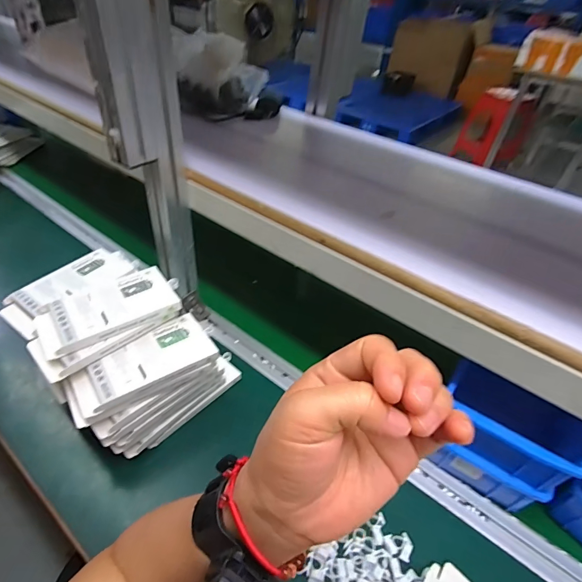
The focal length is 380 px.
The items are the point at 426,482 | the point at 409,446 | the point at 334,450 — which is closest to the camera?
the point at 334,450

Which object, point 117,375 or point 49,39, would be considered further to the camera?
point 49,39

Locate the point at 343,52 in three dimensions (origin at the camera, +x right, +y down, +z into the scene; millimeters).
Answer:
(79, -370, 659)

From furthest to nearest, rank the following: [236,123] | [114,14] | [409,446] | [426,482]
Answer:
[236,123], [426,482], [114,14], [409,446]

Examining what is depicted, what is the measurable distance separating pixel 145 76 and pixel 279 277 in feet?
1.659

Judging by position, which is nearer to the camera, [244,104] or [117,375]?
[117,375]

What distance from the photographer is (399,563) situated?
0.366 m

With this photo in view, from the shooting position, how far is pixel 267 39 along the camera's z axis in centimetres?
168.3

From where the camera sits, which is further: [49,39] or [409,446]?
[49,39]

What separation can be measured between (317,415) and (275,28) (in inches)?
73.48

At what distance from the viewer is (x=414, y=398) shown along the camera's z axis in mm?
177

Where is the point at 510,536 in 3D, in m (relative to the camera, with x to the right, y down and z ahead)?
(0.237, 0.269, 0.414)

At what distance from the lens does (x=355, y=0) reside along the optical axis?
0.623m

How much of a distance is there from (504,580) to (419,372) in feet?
1.146

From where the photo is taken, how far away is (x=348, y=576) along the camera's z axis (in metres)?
0.351

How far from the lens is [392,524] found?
39.6 centimetres

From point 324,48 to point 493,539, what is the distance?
27.79 inches

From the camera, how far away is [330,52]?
2.126ft

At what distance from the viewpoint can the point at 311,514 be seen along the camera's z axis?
18.2 centimetres

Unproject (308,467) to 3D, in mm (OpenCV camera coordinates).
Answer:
(8, 82, 171)

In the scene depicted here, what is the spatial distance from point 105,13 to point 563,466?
58.1 cm

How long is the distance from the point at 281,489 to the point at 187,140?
599mm

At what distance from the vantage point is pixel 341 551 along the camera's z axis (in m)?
0.368
